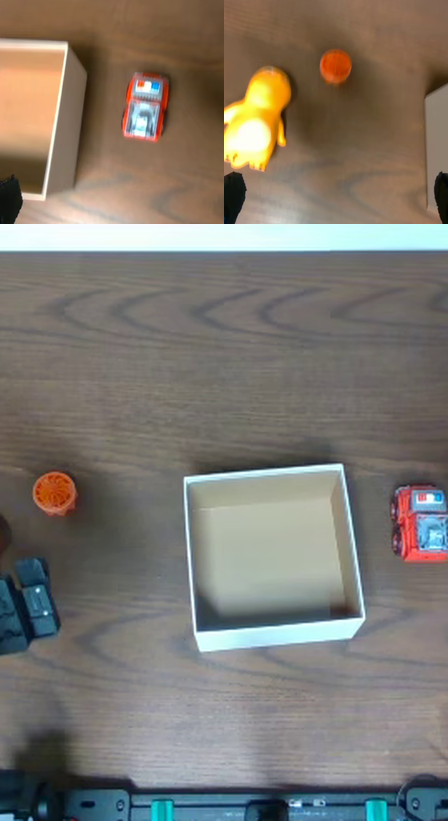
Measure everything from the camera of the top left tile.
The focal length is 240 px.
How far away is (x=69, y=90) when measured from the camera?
0.327 meters

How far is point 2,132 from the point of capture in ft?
1.326

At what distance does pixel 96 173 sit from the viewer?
1.204 ft

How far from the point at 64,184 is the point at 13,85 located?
0.193m

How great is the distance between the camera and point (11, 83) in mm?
419

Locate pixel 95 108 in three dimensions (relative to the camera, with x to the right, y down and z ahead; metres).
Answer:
(-0.025, -0.005, 0.390)

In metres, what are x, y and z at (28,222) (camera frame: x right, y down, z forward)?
(-0.122, 0.164, 0.367)

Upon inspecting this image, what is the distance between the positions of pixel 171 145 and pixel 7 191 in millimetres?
296

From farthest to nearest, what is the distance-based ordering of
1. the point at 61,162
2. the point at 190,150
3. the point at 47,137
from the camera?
the point at 47,137
the point at 190,150
the point at 61,162

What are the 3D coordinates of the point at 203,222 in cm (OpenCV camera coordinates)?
(12.9, 15.4, 32.8)

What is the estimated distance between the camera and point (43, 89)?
406mm

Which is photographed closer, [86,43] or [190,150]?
[190,150]

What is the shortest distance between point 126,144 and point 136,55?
0.147 metres

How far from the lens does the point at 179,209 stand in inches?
13.28

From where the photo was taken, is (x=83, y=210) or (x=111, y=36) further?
(x=111, y=36)

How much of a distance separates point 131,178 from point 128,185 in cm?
1.1

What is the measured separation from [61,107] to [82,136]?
9.2cm

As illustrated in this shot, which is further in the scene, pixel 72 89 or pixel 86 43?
pixel 86 43

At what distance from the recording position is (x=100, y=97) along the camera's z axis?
0.393 m

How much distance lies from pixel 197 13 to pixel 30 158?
36.4cm

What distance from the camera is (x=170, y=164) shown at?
13.89 inches

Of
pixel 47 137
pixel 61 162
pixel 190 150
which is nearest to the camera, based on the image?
pixel 61 162

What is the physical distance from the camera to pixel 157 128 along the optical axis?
1.000ft
